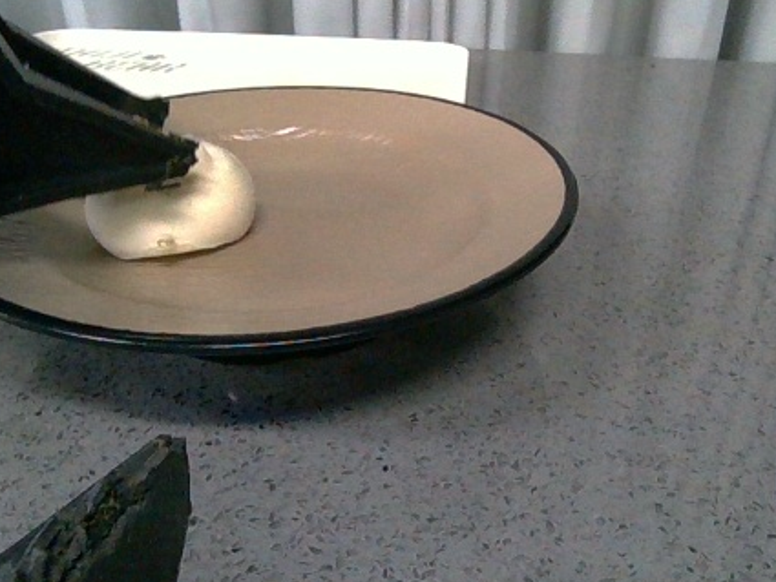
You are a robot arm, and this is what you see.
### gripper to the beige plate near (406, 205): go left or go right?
Left

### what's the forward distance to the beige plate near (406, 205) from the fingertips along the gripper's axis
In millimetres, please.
Roughly 207 millimetres

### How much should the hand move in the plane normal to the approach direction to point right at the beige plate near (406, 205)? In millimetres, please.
10 millimetres left and 50 millimetres down

